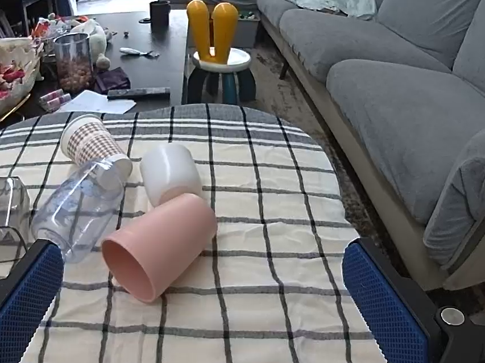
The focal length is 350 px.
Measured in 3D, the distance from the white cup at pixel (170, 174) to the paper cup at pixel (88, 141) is 126 millimetres.
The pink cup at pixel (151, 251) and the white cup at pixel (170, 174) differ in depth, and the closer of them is the pink cup.
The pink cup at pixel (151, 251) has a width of 65 millimetres.
